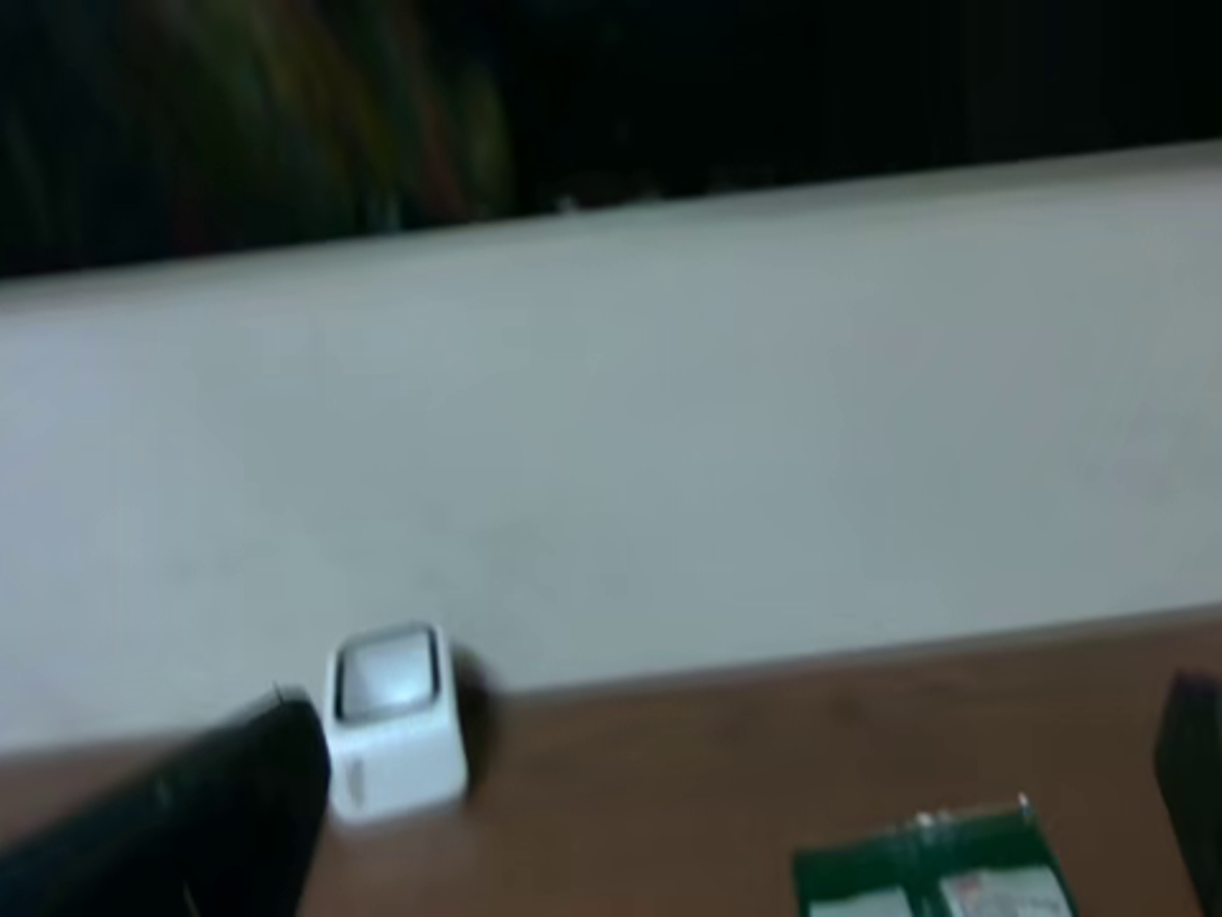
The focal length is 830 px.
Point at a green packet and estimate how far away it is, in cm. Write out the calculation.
Position in the image: (950, 867)
Endpoints: (795, 857), (1052, 857)
Size in the image = 1052 - 795 = 257 px
Actual size ≈ 13.9 cm
Distance = focal length × actual size / size in the image = 830 × 13.9 / 257 = 44.9 cm
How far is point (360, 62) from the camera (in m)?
0.58
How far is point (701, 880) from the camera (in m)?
0.48
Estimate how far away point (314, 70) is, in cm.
58.4
